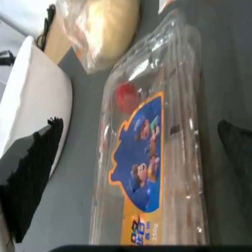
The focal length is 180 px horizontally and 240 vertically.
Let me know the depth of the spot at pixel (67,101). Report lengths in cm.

33.0 cm

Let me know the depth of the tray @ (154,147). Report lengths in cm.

13.1 cm

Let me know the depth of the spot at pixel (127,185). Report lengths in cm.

13.9 cm

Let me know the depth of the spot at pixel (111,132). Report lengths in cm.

17.2 cm

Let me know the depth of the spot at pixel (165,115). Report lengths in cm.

13.2 cm

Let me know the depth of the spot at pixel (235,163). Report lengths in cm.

10.4 cm

